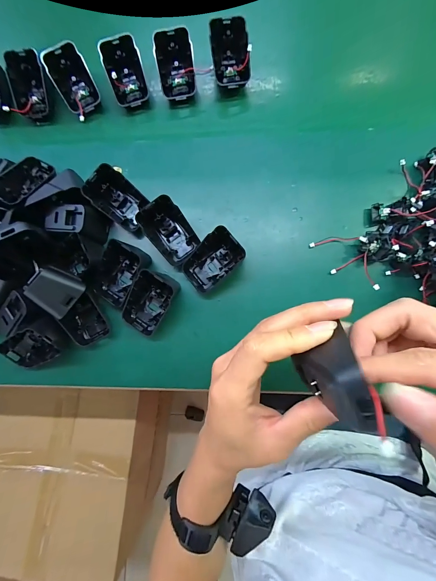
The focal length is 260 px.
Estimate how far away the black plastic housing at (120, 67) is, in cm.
31.9
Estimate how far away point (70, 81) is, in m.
0.307
